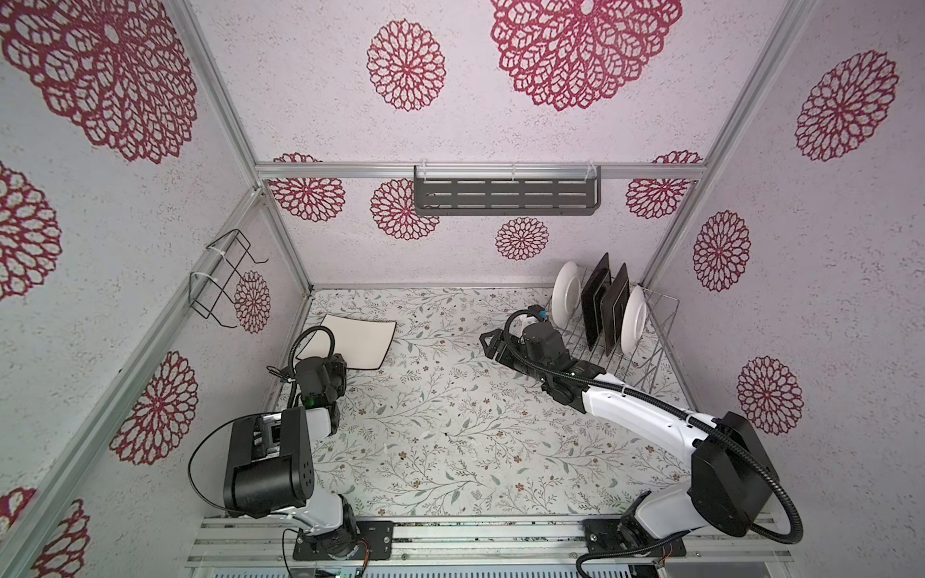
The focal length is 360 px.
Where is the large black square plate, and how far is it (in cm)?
(598, 282), 98.0 cm
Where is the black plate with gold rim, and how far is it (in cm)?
(613, 303), 93.2 cm
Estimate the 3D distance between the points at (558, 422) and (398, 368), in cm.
46.3
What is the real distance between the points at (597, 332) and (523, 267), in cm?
35.8
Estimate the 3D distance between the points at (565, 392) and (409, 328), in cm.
62.8
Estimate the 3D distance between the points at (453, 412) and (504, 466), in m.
0.186
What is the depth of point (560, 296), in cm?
101.6
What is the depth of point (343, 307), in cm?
117.7
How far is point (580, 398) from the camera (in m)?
0.593
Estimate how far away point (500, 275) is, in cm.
126.4
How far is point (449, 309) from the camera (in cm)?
117.7
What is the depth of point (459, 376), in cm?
101.7
